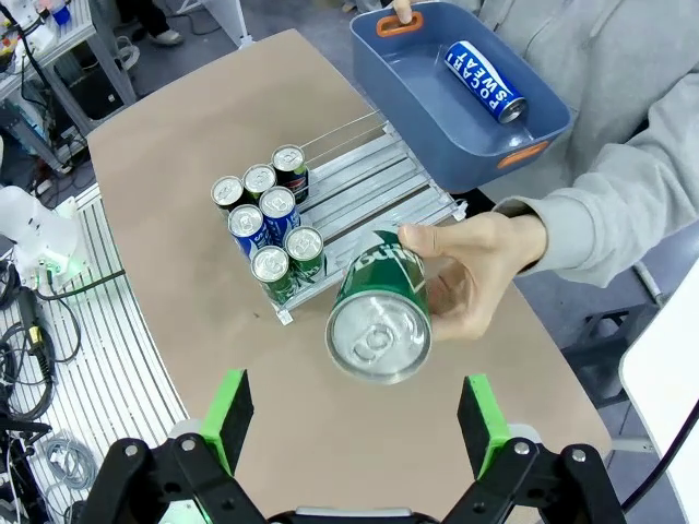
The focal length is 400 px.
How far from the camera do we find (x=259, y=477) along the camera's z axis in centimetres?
55.8

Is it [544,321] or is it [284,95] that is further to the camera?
[544,321]

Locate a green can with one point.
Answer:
(381, 307)

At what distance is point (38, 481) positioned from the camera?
2.066 feet

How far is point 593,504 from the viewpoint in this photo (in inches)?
2.61

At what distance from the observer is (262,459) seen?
0.568 m

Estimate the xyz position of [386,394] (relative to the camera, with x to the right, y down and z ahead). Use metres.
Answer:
(0.060, 0.194, 0.600)

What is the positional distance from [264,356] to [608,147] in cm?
58.4

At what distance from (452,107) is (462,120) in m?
0.027

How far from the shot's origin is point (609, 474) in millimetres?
1351

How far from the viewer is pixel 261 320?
0.639 m

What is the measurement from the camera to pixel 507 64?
1.582 feet

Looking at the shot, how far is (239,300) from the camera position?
0.649 metres

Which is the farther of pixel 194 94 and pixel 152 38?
pixel 152 38

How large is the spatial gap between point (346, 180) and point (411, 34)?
29.4cm

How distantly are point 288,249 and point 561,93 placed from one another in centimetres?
46.0

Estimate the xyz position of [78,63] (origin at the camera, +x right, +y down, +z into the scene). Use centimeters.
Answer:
(-150.4, -116.2, 158.9)
